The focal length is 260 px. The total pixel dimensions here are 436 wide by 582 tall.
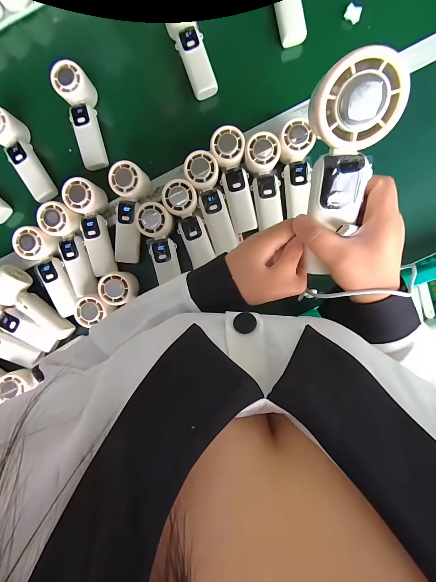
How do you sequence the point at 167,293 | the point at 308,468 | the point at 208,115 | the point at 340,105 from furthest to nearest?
the point at 208,115 > the point at 167,293 > the point at 340,105 > the point at 308,468

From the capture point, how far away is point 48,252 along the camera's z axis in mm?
457

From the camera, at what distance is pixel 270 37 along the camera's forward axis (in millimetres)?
461

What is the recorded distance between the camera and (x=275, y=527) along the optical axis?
0.127m

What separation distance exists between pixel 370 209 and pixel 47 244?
0.482 m

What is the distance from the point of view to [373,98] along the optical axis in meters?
0.167

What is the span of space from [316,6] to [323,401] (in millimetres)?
622

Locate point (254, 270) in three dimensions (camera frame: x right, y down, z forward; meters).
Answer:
(0.034, -0.019, 0.244)

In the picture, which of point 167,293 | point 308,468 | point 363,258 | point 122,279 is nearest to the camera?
point 308,468

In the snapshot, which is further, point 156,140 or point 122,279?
point 156,140

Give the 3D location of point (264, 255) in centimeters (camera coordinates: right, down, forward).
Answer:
(4.5, -3.4, 24.8)

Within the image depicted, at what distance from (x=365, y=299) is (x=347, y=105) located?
15.6 centimetres

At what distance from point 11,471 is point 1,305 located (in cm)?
44.8

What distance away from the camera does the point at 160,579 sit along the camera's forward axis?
107 mm

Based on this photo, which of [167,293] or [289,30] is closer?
[167,293]

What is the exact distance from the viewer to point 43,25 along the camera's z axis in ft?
1.795

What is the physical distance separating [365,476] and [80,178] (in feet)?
1.684

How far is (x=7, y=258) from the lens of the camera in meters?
0.506

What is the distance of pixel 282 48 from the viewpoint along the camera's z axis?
46.9 centimetres

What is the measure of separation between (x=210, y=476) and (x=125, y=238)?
1.344 feet

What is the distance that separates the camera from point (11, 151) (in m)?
0.468

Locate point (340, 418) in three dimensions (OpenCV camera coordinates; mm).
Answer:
(70, 72, 148)

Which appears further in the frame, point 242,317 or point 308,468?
point 242,317
